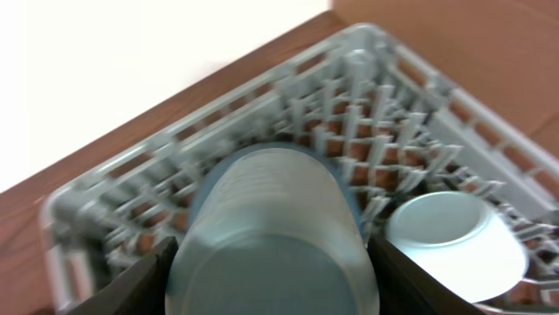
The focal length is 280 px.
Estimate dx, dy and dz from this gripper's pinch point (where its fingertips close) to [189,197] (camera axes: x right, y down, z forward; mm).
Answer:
(-126, 24, 314)

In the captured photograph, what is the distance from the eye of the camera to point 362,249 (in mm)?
79

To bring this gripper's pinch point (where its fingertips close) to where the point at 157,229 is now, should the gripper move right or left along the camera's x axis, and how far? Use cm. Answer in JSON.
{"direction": "left", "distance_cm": 16.2}

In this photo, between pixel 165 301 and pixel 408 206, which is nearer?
pixel 165 301

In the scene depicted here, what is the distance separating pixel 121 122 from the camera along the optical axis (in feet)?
1.635

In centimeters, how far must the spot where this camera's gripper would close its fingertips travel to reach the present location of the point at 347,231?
3.0

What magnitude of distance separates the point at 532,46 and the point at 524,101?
7.0 cm

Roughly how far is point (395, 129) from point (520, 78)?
15.3 centimetres

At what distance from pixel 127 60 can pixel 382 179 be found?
410 millimetres

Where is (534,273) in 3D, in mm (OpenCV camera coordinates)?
(286, 130, 312)

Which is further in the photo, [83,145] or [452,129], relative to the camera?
[83,145]

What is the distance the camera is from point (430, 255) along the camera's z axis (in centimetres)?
24.9

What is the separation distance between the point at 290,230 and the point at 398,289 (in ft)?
0.106

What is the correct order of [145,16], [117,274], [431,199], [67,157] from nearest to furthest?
[431,199], [117,274], [145,16], [67,157]

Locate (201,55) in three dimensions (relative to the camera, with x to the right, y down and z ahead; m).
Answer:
(-0.131, -0.175, 0.491)

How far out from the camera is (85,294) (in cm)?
30.0

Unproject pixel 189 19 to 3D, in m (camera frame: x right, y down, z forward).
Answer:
(-0.133, -0.209, 0.433)

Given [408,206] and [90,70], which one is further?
[90,70]

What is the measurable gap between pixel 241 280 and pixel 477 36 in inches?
16.94

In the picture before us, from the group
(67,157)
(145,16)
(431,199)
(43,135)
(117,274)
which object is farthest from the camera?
(67,157)

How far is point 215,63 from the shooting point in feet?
1.707

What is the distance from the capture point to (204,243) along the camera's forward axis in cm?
7.0

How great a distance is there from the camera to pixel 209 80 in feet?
1.729

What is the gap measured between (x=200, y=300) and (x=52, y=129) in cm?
49.6

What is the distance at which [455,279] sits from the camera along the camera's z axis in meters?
0.239

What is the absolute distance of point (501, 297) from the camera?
1.001 ft

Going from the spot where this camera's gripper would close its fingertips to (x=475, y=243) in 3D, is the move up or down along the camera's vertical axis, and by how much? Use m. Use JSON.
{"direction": "down", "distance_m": 0.040}
